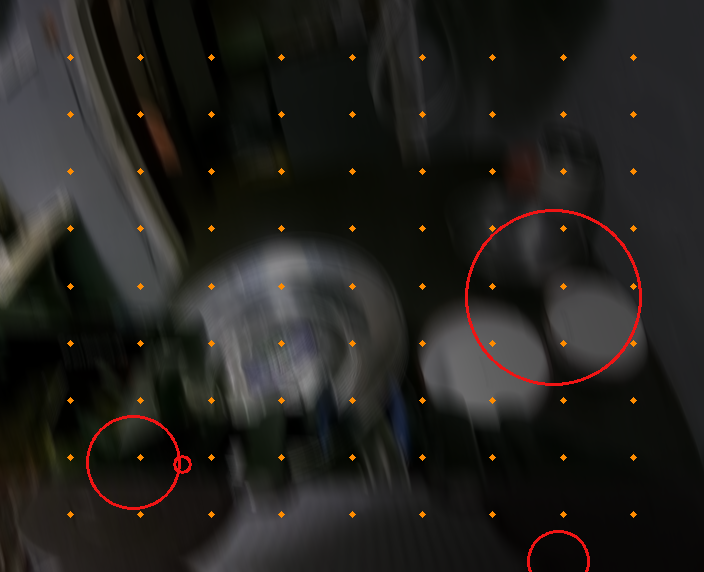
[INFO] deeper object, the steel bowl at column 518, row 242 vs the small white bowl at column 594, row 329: steel bowl
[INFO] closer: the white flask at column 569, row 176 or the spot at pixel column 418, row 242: white flask at column 569, row 176
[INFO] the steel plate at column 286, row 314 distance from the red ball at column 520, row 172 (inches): 12.0
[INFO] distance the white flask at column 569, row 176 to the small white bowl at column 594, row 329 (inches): 5.6
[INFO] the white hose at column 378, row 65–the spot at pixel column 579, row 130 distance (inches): 14.6
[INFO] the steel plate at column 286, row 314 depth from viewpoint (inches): 8.3
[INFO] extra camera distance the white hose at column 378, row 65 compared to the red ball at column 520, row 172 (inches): 6.6
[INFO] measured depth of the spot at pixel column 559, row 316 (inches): 9.4
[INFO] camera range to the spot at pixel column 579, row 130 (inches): 11.3
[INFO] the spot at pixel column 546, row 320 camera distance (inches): 8.6
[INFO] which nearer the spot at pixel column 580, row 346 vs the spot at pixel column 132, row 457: spot at pixel column 132, row 457
